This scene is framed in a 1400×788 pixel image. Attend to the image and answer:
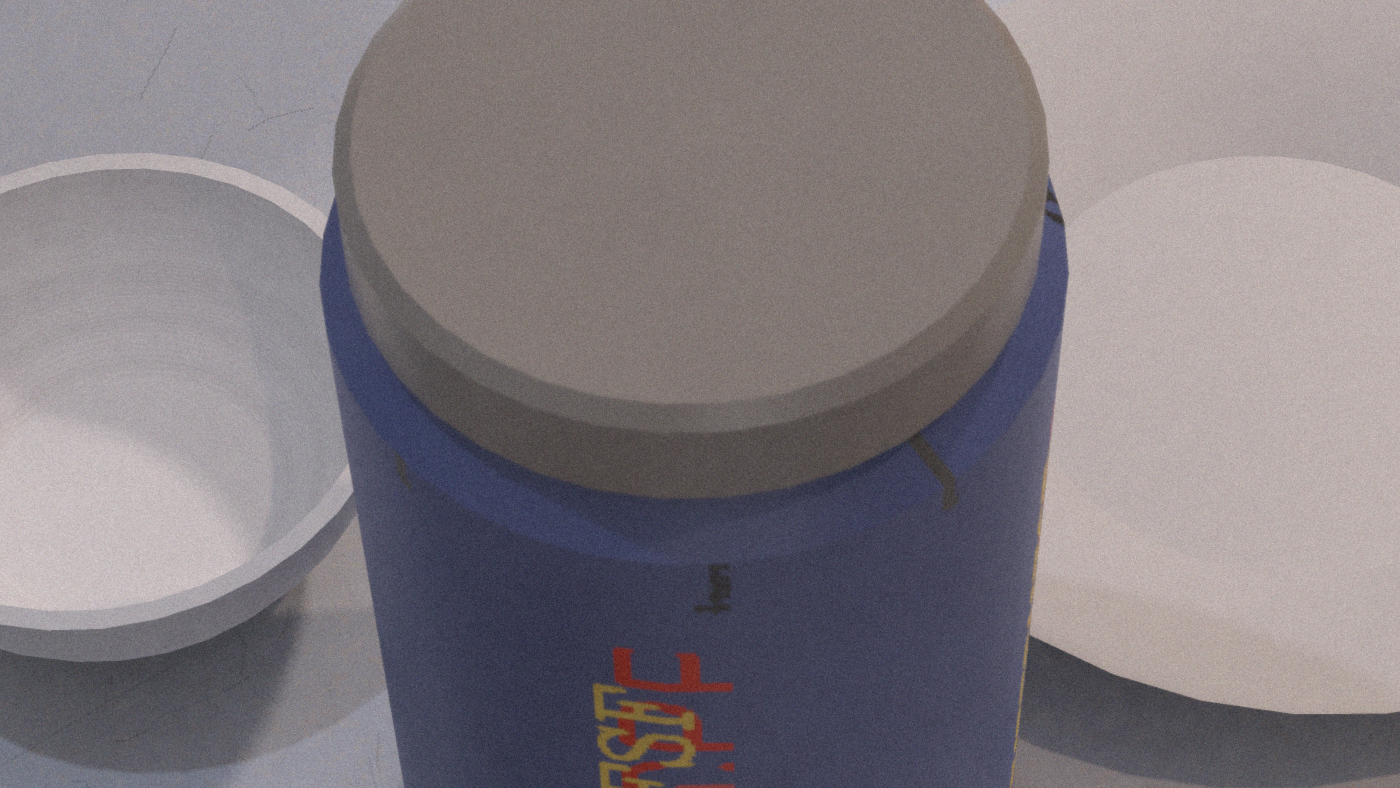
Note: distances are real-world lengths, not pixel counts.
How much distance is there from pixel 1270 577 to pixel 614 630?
0.522 feet

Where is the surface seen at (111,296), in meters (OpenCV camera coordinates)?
(-0.087, -0.014, 0.512)

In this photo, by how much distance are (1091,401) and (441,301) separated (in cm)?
18.7

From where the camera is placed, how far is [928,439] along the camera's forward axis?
1.145 ft

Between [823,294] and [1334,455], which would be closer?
[823,294]

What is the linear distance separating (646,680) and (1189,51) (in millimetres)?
210

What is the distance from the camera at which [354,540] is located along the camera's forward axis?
50.0 cm

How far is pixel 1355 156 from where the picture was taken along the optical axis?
1.749 feet

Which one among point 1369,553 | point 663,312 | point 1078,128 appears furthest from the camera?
point 1078,128

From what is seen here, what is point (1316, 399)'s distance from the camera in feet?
1.663

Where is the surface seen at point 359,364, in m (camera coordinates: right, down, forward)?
(-0.035, -0.003, 0.358)

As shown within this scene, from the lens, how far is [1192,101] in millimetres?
536

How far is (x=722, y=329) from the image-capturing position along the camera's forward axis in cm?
33.7

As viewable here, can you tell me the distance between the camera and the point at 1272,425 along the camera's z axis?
1.655ft

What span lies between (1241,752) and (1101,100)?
0.365ft

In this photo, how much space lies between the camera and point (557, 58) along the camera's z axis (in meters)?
0.359

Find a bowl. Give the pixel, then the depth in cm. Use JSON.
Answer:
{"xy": [159, 404], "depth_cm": 51.0}

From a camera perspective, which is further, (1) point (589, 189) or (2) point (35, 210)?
(2) point (35, 210)
